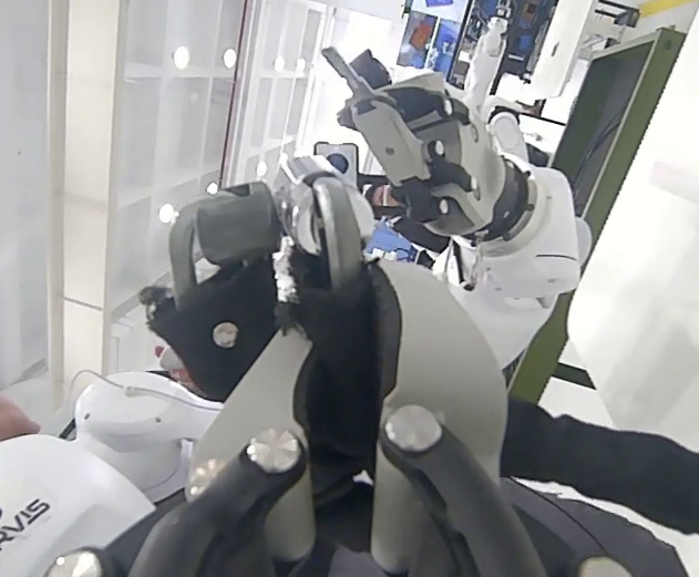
Question: Depth order question: does point (224, 346) come after point (185, 157) going away from the camera? Reply YES or NO.
Answer: NO

Question: Depth order question: does point (439, 558) come after point (688, 411) going away from the camera? Reply YES or NO.
Answer: NO

Question: Depth order question: does point (296, 302) come after point (634, 349) going away from the camera? Reply YES or NO.
Answer: NO

Question: Where along the depth axis is point (91, 572), counting from the camera? Report lengths in inches. Reply in plain English.
Answer: The distance between the lens and point (91, 572) is 2.7 inches.

Question: distance point (224, 346) and point (185, 157)
Report lengths in inches. Reply in plain English.
Answer: The distance separating point (224, 346) and point (185, 157) is roughly 243.7 inches.

Question: Distance, point (91, 572) to point (439, 558)? Report lengths in inches. Reply in plain English.
Answer: Between point (91, 572) and point (439, 558), the distance is 2.0 inches.

Question: How far is point (296, 302) from point (688, 411)? Report lengths in inches. Reply in plain English.
Answer: Point (688, 411) lies at a distance from point (296, 302) of about 15.5 inches.

